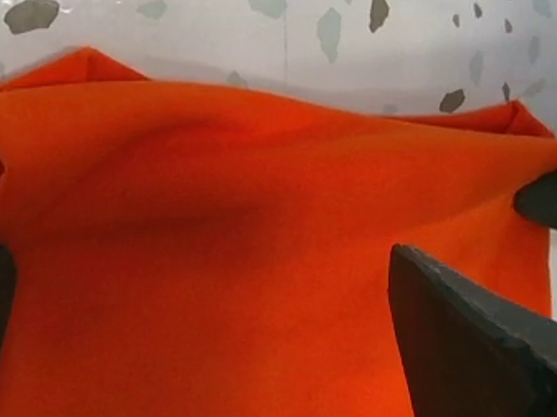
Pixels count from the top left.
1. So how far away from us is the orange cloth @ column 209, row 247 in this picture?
That's 177 mm.
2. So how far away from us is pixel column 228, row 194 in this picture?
That's 173 mm.
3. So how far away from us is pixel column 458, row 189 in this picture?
That's 225 mm.
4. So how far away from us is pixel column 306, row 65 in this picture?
That's 205 mm.
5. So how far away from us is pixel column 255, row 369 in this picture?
That's 195 mm.
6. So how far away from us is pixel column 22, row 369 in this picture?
That's 155 mm.
